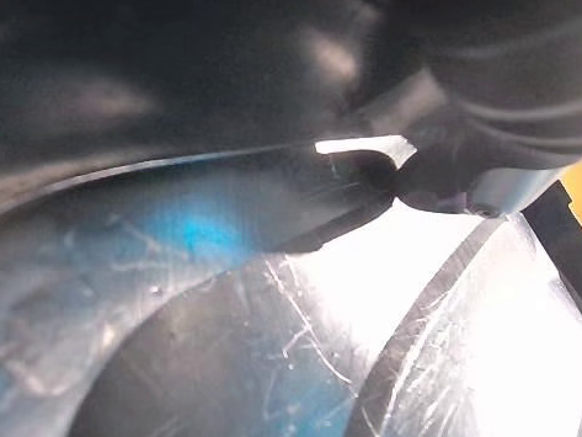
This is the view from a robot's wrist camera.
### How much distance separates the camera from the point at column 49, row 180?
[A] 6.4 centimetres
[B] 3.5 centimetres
[A] 6.4 centimetres

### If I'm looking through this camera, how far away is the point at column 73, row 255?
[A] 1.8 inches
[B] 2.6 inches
[B] 2.6 inches

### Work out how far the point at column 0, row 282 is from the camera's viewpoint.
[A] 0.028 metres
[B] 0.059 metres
[B] 0.059 metres

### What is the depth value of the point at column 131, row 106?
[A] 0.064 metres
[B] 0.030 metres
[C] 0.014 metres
[A] 0.064 metres

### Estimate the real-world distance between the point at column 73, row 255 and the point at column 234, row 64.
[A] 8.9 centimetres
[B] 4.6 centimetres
[B] 4.6 centimetres

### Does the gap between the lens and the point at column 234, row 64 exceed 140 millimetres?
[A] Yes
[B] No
[B] No

